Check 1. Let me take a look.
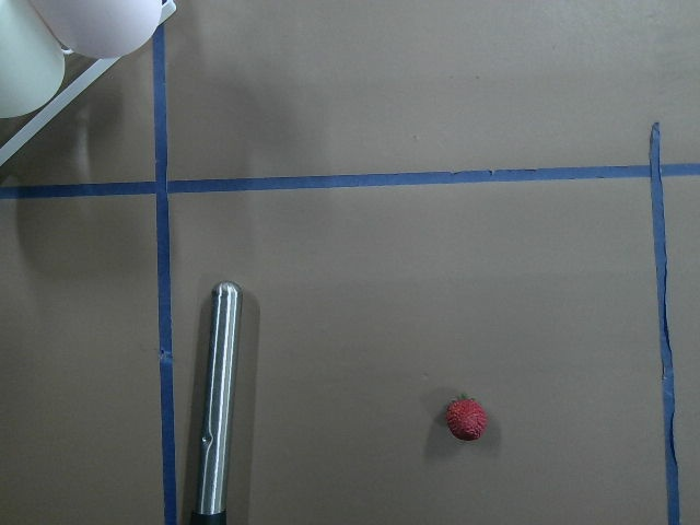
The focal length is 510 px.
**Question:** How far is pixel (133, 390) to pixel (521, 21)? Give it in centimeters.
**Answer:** 43.1 centimeters

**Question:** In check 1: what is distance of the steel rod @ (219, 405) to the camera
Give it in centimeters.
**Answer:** 38.2 centimeters

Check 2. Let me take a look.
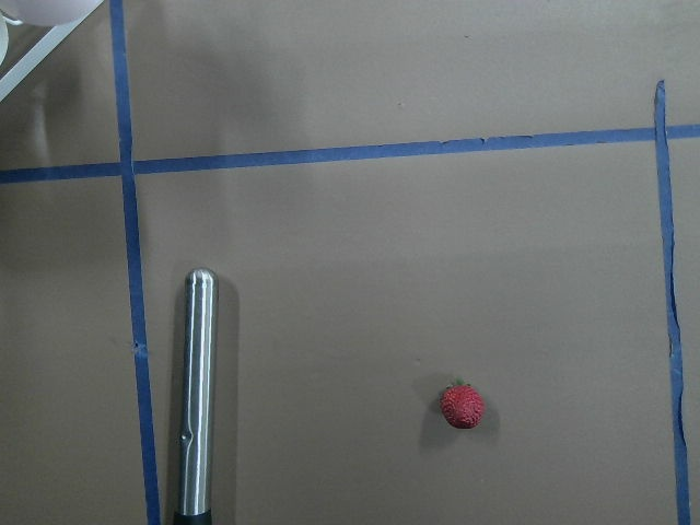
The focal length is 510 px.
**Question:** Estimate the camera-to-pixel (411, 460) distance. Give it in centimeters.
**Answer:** 38.0 centimeters

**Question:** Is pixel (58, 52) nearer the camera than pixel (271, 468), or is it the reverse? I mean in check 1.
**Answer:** Pixel (58, 52)

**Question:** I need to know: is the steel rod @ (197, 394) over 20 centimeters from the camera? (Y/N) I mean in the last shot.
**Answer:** Y

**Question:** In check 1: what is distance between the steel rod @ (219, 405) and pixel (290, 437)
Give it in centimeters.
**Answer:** 6.3 centimeters

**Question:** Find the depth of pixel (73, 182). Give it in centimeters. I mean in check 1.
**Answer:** 40.6 centimeters

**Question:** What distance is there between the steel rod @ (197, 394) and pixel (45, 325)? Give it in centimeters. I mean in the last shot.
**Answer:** 12.8 centimeters

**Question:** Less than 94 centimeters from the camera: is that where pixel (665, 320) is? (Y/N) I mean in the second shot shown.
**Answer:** Y

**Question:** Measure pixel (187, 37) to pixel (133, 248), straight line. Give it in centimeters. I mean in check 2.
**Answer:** 16.1 centimeters

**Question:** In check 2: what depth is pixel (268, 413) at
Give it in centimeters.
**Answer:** 37.8 centimeters

